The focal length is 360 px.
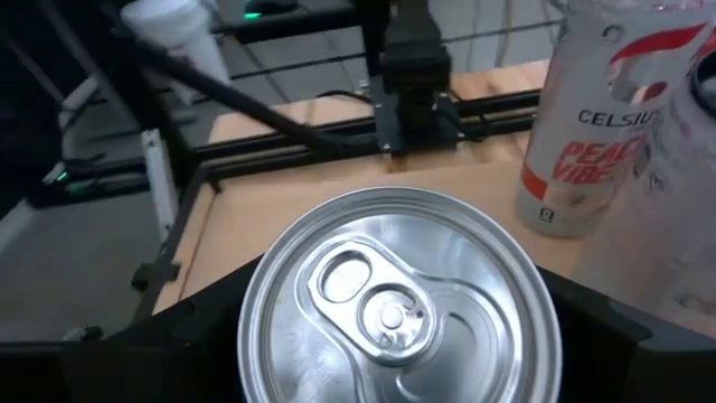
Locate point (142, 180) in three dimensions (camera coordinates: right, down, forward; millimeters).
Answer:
(-344, -36, 585)

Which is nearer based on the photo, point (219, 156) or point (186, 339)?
point (186, 339)

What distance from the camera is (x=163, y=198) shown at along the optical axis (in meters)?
0.501

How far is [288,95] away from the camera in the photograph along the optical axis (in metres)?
2.380

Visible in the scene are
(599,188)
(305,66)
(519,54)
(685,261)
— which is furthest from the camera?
(305,66)

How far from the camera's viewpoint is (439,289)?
0.239ft

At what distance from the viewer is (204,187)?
22.13 inches

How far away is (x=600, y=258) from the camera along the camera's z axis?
0.501 feet

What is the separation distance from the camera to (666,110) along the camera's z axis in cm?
10.5

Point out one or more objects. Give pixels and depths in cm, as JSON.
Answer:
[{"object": "silver canned beverage", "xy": [391, 302], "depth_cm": 7.1}]

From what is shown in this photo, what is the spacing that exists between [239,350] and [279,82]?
8.651ft

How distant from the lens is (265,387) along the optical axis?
0.065m

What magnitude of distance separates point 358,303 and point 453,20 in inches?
110.96

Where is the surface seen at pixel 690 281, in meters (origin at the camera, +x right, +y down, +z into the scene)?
(0.109, 0.025, 0.115)

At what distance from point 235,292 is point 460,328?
47 mm

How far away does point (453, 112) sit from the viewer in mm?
541

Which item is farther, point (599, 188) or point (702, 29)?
point (599, 188)

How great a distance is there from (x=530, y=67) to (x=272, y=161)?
484 millimetres
